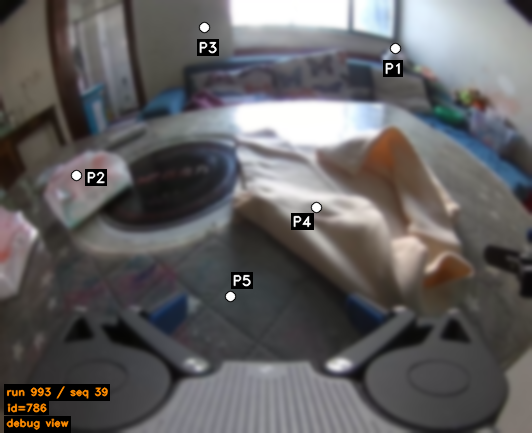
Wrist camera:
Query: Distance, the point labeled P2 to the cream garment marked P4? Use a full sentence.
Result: In the real scene, the point labeled P2 and the cream garment marked P4 are separated by 30.6 cm, point to point.
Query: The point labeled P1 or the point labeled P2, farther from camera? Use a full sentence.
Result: Comparing how far the point labeled P1 and the point labeled P2 are from the camera, the farther is the point labeled P1.
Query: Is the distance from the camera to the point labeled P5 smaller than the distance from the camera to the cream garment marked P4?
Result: Yep.
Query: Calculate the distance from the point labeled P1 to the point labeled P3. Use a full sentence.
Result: A straight line from the point labeled P1 to the point labeled P3 would be 229.3 cm long.
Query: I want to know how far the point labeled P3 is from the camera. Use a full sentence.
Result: In this image, the depth of the point labeled P3 is roughly 137.8 cm.
